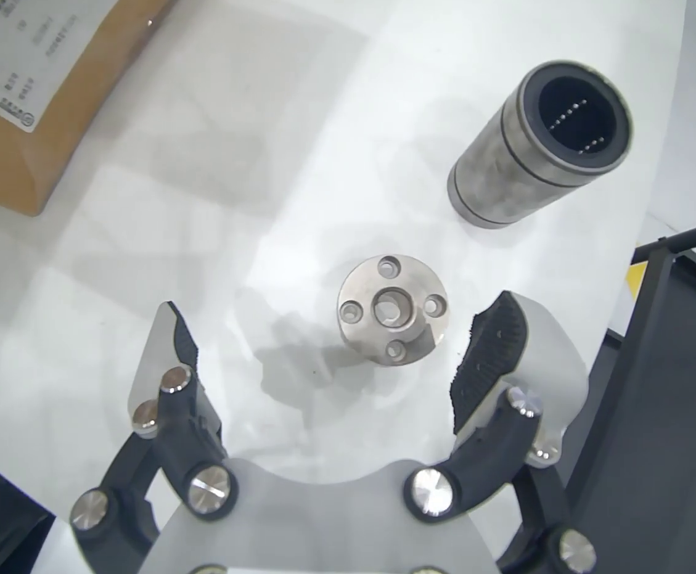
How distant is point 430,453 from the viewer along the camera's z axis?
0.162 meters

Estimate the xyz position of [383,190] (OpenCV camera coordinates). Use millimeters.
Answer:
(20, -58, 178)

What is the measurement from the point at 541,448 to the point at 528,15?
28.0 cm

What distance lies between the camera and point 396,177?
7.05 inches

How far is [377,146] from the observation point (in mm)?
181

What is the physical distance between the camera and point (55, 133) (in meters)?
0.153

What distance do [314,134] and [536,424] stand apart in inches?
7.14

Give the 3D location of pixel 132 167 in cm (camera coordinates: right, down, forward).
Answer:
(-13.4, -7.5, 17.3)

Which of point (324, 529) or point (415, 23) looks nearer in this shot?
point (324, 529)

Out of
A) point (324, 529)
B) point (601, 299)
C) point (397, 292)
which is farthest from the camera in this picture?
point (601, 299)

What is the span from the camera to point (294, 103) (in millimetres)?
182

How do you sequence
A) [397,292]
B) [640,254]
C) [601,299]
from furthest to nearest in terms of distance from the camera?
[640,254]
[601,299]
[397,292]

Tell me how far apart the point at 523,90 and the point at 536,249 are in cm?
9.6

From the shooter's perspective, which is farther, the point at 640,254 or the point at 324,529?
the point at 640,254

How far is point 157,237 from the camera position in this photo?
168mm

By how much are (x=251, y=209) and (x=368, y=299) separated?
0.089 meters

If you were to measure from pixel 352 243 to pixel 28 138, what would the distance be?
18.8 centimetres

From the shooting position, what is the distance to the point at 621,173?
186 millimetres

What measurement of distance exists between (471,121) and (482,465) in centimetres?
19.5

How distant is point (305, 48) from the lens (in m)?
0.187

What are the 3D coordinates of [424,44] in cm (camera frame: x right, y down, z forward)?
(5.1, -16.3, 19.1)

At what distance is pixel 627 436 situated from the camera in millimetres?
361

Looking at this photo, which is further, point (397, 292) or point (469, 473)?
point (397, 292)
